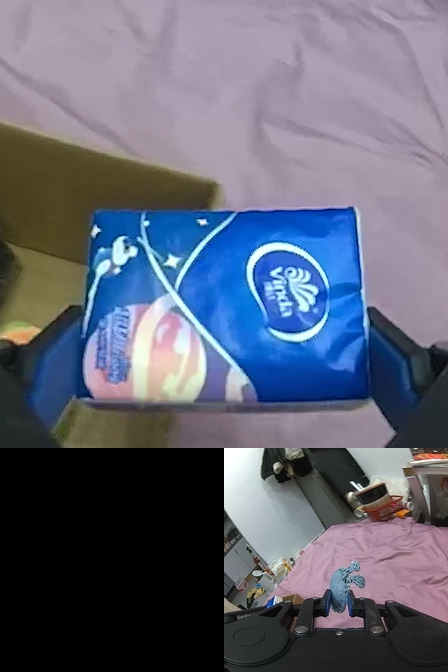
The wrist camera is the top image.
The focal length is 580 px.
I want the one farther from the camera, the blue tissue pack near (224, 307) or the purple bedsheet near (308, 65).
The purple bedsheet
What length does the blue tissue pack near (224, 307) have?
6.5 centimetres
how wide would u say the blue tissue pack near (224, 307) is
4.5 centimetres
Between the blue tissue pack near (224, 307) and the purple bedsheet near (308, 65), what's the distance?
37.1 centimetres
